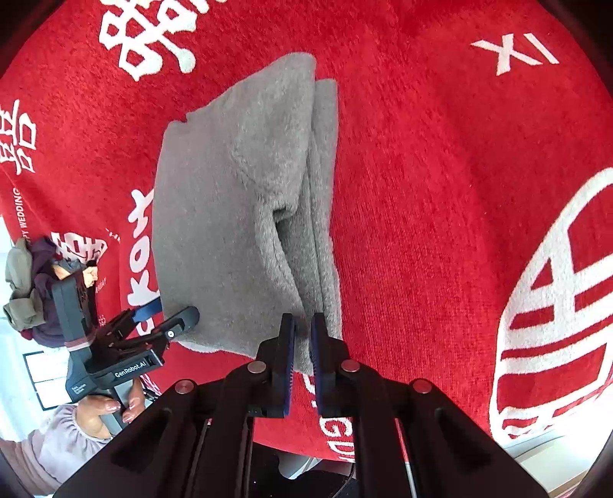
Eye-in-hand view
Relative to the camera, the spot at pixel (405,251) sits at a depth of 14.9 centimeters.
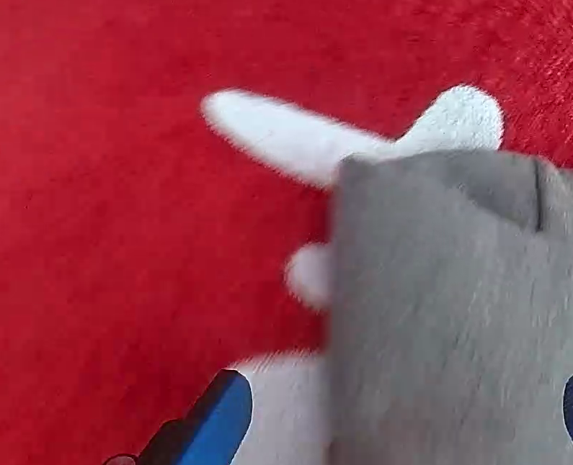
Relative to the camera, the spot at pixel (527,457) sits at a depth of 11.9 centimeters.
